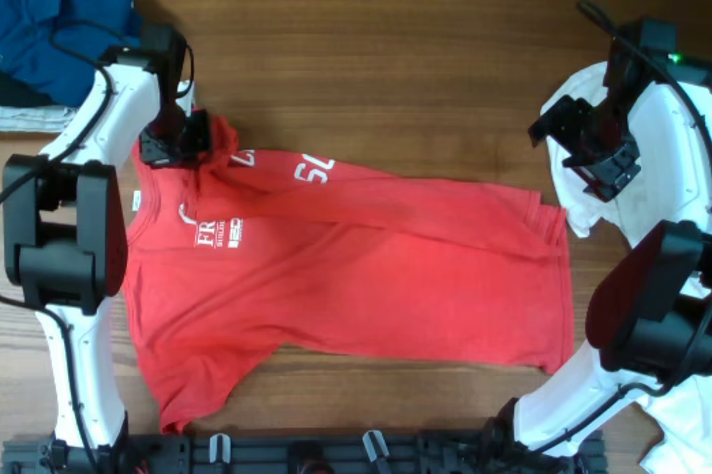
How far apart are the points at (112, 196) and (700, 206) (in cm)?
47.0
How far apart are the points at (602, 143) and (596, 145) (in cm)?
0.6
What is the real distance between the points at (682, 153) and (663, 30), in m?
0.22
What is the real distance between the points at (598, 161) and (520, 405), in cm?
30.4
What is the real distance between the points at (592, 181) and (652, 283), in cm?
32.7
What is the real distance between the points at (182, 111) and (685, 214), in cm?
57.5
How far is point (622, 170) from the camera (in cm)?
74.9
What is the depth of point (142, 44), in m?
0.77
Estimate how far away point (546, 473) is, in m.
0.69
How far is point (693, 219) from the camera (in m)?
0.47
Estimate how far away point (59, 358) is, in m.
0.61
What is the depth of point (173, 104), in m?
0.74
